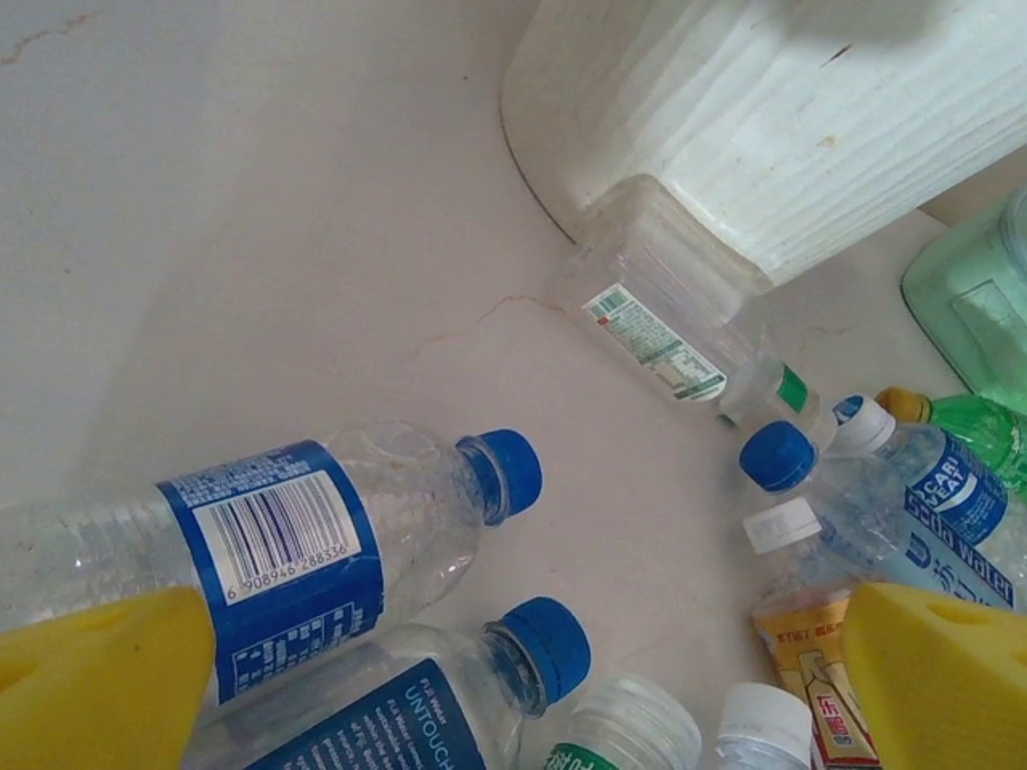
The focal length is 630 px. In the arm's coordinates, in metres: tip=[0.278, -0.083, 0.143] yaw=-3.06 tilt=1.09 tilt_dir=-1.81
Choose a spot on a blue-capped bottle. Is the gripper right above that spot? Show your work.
Blue-capped bottle: pixel (312, 544)
Where the gripper would land: (354, 680)
Offset right in the image ≈ -0.018 m
Offset up in the image ≈ 0.028 m
Image right, in the arm's axes = (cos(yaw), sin(yaw)) = (cos(-3.06), sin(-3.06)) = (-0.997, -0.082)
Image up, in the arm's axes = (-sin(yaw), cos(yaw)) = (0.082, -0.997)
Move = offset right · image right + offset up · image up = -0.018 · (-0.997, -0.082) + 0.028 · (0.082, -0.997) = (0.020, -0.026) m
Target = tip + move = (0.278, -0.083) + (0.020, -0.026) = (0.298, -0.109) m
Distance to move = √(0.020² + (-0.026)²) = 0.033 m
Lined up (within 0.02 m)? 0.033 ≥ 0.02, so no
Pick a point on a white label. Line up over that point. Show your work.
White label: pixel (633, 324)
Where the gripper would land: (354, 680)
Offset right in the image ≈ 0.111 m
Offset up in the image ≈ 0.154 m
Image right, in the arm's axes = (cos(yaw), sin(yaw)) = (cos(-3.06), sin(-3.06)) = (-0.997, -0.082)
Image up, in the arm's axes = (-sin(yaw), cos(yaw)) = (0.082, -0.997)
Move = offset right · image right + offset up · image up = 0.111 · (-0.997, -0.082) + 0.154 · (0.082, -0.997) = (-0.098, -0.163) m
Target = tip + move = (0.278, -0.083) + (-0.098, -0.163) = (0.180, -0.246) m
Distance to move = √((-0.098)² + (-0.163)²) = 0.190 m
Lined up already (within 0.02 m)? 0.190 ≥ 0.02, so no
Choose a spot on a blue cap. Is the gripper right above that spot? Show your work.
Blue cap: pixel (779, 456)
Where the gripper would land: (354, 680)
Offset right in the image ≈ 0.190 m
Offset up in the image ≈ 0.106 m
Image right, in the arm's axes = (cos(yaw), sin(yaw)) = (cos(-3.06), sin(-3.06)) = (-0.997, -0.082)
Image up, in the arm's axes = (-sin(yaw), cos(yaw)) = (0.082, -0.997)
Move = offset right · image right + offset up · image up = 0.190 · (-0.997, -0.082) + 0.106 · (0.082, -0.997) = (-0.181, -0.121) m
Target = tip + move = (0.278, -0.083) + (-0.181, -0.121) = (0.097, -0.204) m
Distance to move = √((-0.181)² + (-0.121)²) = 0.218 m
Lined up (within 0.02 m)? 0.218 ≥ 0.02, so no
